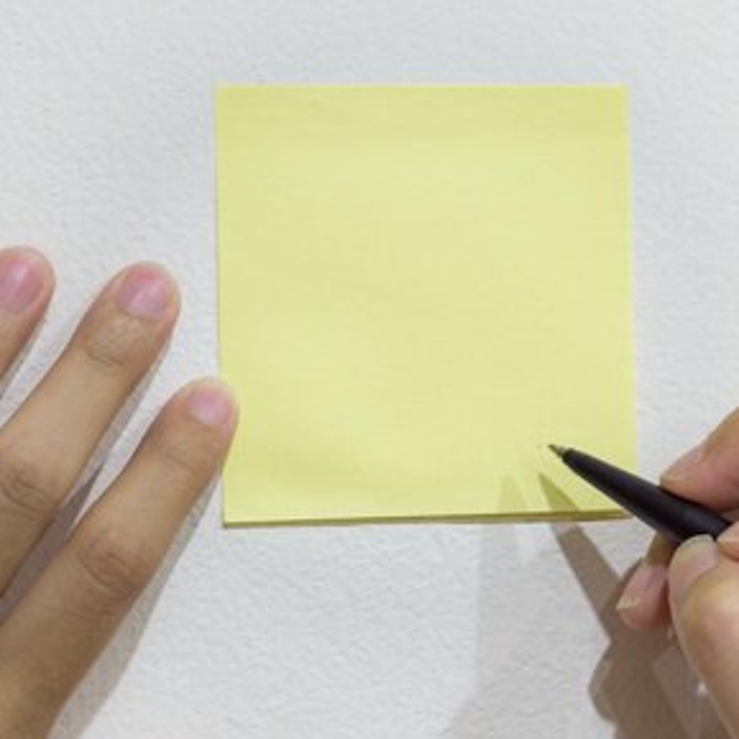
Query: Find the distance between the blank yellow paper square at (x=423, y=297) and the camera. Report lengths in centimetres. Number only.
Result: 31.6
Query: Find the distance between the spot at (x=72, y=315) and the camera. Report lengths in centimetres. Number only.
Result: 31.4
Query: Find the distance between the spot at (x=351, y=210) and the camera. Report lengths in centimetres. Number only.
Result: 31.5
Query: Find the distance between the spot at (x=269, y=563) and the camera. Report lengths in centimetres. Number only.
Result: 31.6
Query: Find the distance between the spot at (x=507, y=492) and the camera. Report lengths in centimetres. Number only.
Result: 31.8
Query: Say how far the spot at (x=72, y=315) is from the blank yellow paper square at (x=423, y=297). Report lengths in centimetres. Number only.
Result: 6.3
